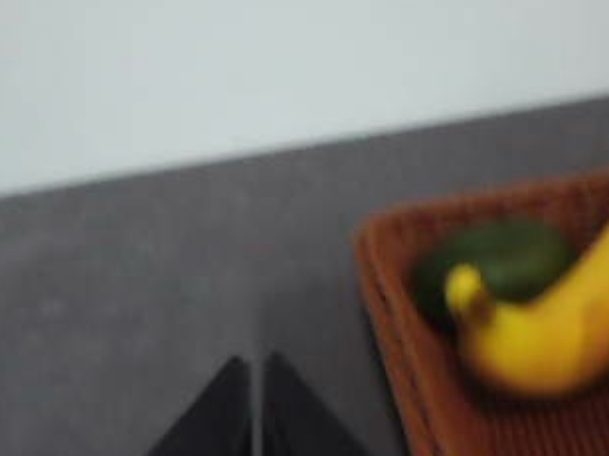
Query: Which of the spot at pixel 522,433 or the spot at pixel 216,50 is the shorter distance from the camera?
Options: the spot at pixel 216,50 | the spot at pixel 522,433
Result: the spot at pixel 522,433
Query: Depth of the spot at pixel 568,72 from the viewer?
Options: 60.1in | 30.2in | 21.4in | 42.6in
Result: 30.2in
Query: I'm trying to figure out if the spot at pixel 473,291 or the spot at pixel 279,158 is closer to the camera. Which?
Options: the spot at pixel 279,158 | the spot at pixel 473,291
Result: the spot at pixel 473,291
